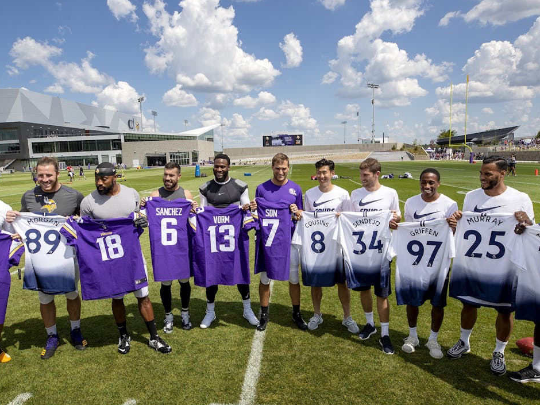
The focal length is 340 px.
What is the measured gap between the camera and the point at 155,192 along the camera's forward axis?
5.19 m

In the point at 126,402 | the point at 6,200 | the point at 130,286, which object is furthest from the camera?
the point at 6,200

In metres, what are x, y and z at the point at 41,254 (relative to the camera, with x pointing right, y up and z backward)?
(-3.06, -0.70, -4.41)

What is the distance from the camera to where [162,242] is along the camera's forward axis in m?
4.98

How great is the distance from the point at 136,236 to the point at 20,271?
170cm

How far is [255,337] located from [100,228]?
2.71 m

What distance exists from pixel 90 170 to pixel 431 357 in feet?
229

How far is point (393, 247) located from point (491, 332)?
2062mm

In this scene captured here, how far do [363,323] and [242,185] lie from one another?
2905 millimetres

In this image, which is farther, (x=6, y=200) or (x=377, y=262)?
(x=6, y=200)

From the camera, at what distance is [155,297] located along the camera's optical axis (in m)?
6.73

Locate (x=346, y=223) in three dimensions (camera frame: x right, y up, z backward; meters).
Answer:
(1.07, -0.30, -5.00)

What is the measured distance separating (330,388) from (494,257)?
2.46 m

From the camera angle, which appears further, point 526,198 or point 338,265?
point 338,265

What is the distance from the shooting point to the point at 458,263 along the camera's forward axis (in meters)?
4.46

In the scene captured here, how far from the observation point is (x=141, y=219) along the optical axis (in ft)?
15.2

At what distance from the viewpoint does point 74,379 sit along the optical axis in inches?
161

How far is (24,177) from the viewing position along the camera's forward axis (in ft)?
154

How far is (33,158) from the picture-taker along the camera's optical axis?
74.3 meters

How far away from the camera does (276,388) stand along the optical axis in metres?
4.01

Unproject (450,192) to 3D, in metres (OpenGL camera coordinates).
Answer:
(10.12, 0.58, -20.26)

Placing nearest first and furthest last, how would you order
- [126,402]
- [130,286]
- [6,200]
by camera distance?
[126,402] → [130,286] → [6,200]
